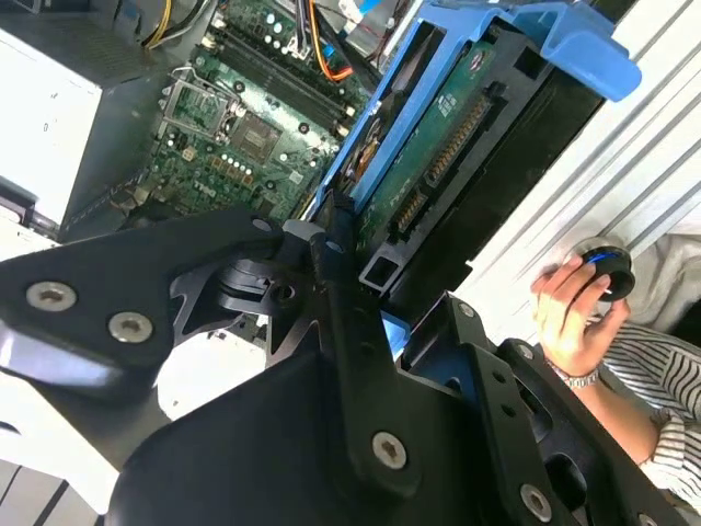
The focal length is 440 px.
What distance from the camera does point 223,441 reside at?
0.207 feet

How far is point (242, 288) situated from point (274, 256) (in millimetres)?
13

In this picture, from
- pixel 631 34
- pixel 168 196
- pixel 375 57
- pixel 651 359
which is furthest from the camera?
pixel 651 359

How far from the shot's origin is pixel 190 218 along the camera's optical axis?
102 mm

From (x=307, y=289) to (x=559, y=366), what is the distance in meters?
0.54

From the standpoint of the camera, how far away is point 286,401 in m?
0.07

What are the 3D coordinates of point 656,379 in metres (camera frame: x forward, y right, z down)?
(0.757, 0.543, 0.212)

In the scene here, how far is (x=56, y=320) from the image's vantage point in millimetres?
64

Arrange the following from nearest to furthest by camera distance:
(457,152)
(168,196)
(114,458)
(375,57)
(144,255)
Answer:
(114,458), (144,255), (457,152), (375,57), (168,196)

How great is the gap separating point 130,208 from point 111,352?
1.380ft

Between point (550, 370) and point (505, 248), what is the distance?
1.423ft

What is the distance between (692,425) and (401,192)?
0.78 meters

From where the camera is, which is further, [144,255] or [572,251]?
[572,251]

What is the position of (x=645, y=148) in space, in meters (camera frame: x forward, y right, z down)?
(0.452, 0.313, -0.117)

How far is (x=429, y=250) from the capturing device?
0.423ft

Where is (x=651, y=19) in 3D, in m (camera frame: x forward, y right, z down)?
(0.394, 0.278, -0.221)

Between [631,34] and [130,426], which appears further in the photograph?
[631,34]

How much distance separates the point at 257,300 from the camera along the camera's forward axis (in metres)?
0.11

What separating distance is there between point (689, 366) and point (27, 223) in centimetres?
90.9

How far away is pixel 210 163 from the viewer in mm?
474

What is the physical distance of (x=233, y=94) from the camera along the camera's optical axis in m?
0.43

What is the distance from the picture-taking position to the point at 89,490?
64 millimetres

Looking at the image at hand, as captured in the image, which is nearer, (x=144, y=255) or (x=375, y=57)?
(x=144, y=255)
